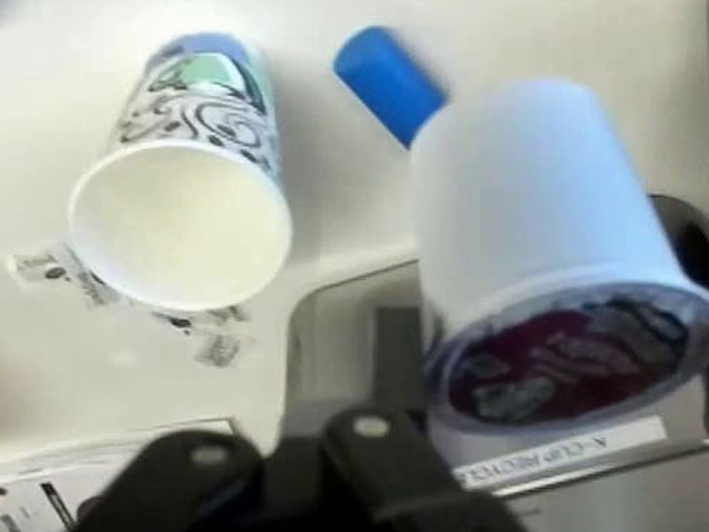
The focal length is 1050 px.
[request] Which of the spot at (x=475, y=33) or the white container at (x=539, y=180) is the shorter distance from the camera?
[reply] Should be the white container at (x=539, y=180).
